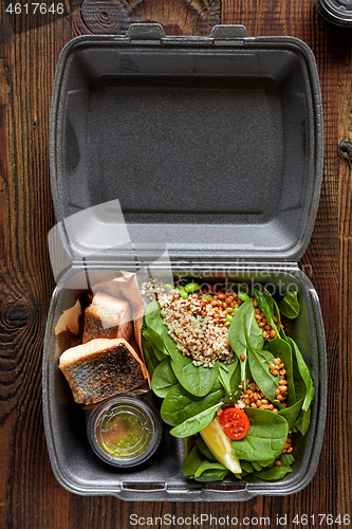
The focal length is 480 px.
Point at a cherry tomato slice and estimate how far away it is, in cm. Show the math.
Position in the image: (235, 423)
Edges: (226, 408), (242, 438)
Size in the image = √((242 − 226)² + (438 − 408)²) = 34 px
Physical size ≈ 2.8 cm
Depth = focal length × physical size ÷ size in the image = 480 × 2.8 ÷ 34 = 39.5 cm
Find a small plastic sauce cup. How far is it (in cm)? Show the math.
Position in the image: (125, 431)
Edges: (87, 433), (161, 427)
Size in the image = √((161 − 87)² + (433 − 427)²) = 74 px
Physical size ≈ 6.6 cm
Depth = focal length × physical size ÷ size in the image = 480 × 6.6 ÷ 74 = 42.8 cm
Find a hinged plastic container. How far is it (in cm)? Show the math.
Position in the image: (187, 198)
Edges: (158, 498), (196, 37)
Size in the image = √((196 − 158)² + (498 − 37)²) = 463 px
Physical size ≈ 40.0 cm
Depth = focal length × physical size ÷ size in the image = 480 × 40.0 ÷ 463 = 41.5 cm
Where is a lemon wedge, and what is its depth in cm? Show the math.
Position in the image: (220, 445)
Edges: (208, 424), (237, 473)
Size in the image = √((237 − 208)² + (473 − 424)²) = 57 px
Physical size ≈ 4.7 cm
Depth = focal length × physical size ÷ size in the image = 480 × 4.7 ÷ 57 = 39.6 cm
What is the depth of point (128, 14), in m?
0.430
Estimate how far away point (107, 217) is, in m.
0.430
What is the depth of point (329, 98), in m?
0.445
